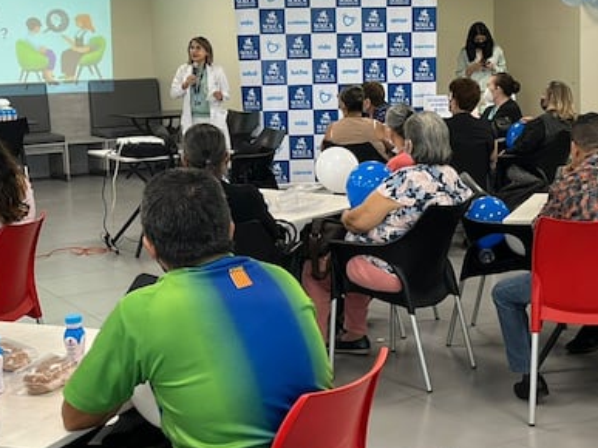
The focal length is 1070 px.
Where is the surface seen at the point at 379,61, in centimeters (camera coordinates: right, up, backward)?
(81, 164, -1068)

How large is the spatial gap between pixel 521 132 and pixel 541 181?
51cm

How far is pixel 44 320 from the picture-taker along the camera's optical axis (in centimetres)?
624

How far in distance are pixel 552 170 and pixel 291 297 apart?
529 centimetres

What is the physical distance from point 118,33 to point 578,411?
1059 cm

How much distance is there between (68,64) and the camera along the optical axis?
13.6 meters

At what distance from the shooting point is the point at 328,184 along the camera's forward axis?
6642 mm

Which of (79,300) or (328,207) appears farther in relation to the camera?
(79,300)

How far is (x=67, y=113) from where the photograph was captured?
1350 centimetres

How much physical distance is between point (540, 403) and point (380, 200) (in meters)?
1.14

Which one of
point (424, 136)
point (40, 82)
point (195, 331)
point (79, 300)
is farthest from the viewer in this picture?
point (40, 82)

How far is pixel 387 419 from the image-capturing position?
4543 millimetres

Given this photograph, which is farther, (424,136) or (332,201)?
(332,201)

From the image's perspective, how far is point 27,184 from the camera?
4961 mm

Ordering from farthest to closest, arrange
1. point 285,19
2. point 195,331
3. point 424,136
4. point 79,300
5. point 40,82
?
1. point 40,82
2. point 285,19
3. point 79,300
4. point 424,136
5. point 195,331

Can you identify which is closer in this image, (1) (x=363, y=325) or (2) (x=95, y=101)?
(1) (x=363, y=325)

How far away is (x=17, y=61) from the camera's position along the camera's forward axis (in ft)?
43.4

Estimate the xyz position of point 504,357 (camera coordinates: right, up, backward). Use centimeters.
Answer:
(102, -67, -528)

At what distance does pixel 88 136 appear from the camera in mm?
13438

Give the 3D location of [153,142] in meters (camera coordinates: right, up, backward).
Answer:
(-1.18, 0.67, -8.88)

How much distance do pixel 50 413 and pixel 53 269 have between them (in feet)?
16.6

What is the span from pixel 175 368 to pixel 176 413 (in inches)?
4.3

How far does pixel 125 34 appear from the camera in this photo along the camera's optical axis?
14022mm
